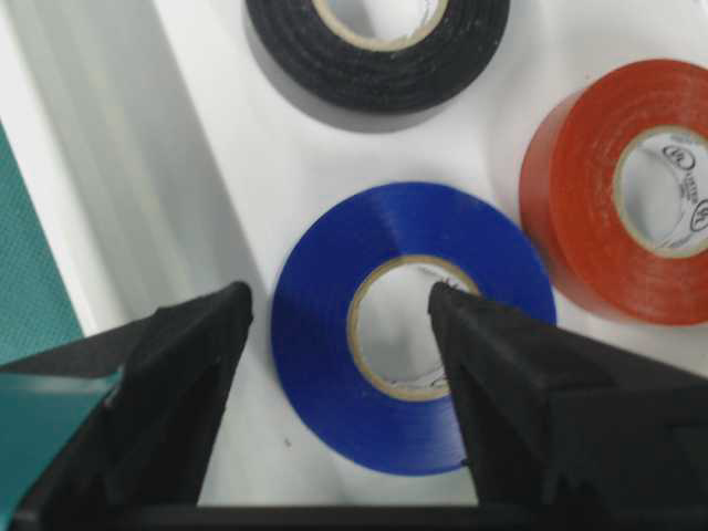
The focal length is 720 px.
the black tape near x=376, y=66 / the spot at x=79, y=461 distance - 130 millimeters
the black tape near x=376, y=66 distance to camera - 180 millimeters
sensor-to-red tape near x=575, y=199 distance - 187 millimeters
